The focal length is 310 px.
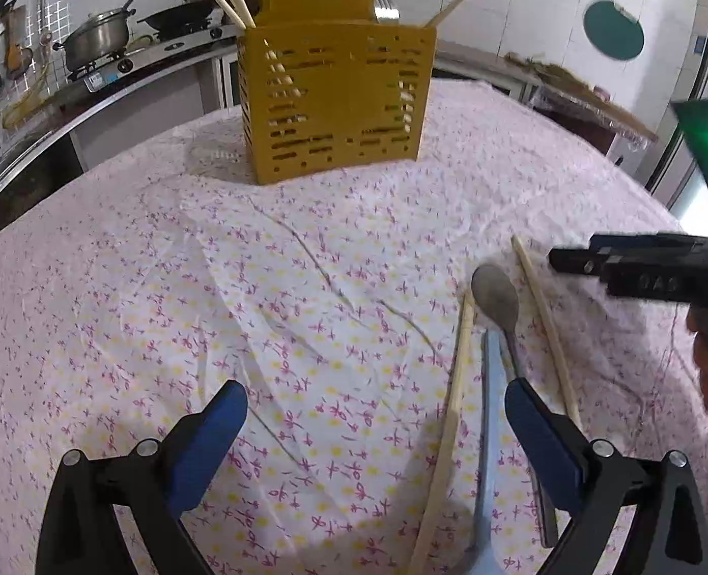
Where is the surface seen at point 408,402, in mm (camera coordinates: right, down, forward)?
(25, 53, 136)

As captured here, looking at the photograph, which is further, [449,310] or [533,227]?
[533,227]

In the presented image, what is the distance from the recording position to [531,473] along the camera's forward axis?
0.112 m

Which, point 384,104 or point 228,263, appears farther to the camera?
point 384,104

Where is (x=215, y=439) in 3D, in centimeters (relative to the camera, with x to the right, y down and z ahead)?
(-4.5, 4.8, 8.5)

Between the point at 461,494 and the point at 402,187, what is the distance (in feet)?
0.712

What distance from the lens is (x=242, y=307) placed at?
0.163 meters

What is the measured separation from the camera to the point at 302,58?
171 millimetres

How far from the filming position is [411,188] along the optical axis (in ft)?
0.798

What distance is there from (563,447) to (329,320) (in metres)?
0.123

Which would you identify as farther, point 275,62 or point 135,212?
point 135,212

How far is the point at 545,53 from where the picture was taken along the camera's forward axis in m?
0.994

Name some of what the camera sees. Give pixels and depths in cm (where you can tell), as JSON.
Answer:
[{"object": "yellow slotted utensil holder", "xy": [334, 97], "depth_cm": 20.4}, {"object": "green board", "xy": [614, 29]}, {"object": "pot", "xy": [100, 37]}, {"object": "light blue utensil", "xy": [488, 480], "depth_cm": 11.2}, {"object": "metal spoon", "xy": [496, 296], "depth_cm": 17.3}, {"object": "wok", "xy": [180, 16]}]

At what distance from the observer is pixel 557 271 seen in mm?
195

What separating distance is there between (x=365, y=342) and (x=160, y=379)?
0.108m

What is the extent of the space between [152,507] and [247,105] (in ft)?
0.760

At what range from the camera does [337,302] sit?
16.9 cm

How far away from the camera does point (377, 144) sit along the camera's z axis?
0.251 metres
